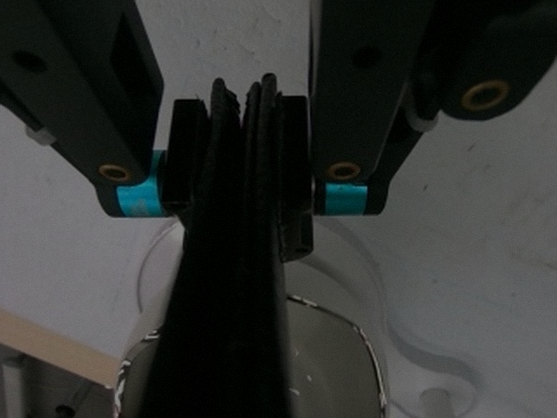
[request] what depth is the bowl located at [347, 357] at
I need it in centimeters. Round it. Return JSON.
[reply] {"value_cm": 20}
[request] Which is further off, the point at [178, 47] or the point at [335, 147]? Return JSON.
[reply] {"value": "point at [178, 47]"}
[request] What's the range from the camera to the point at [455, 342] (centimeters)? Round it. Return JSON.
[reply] {"value_cm": 26}
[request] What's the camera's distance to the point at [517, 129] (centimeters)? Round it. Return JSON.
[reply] {"value_cm": 19}
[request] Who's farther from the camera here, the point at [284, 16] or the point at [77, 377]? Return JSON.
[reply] {"value": "point at [77, 377]"}
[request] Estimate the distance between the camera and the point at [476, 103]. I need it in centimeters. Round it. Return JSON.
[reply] {"value_cm": 6}
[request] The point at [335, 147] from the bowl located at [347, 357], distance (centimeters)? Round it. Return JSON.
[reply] {"value_cm": 16}
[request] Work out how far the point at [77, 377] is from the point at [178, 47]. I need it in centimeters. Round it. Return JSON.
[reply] {"value_cm": 116}
